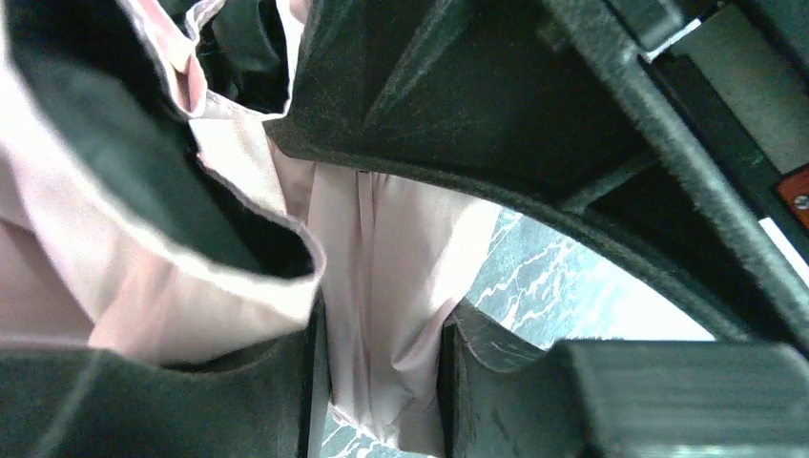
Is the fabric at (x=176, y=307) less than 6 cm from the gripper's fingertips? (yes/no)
No
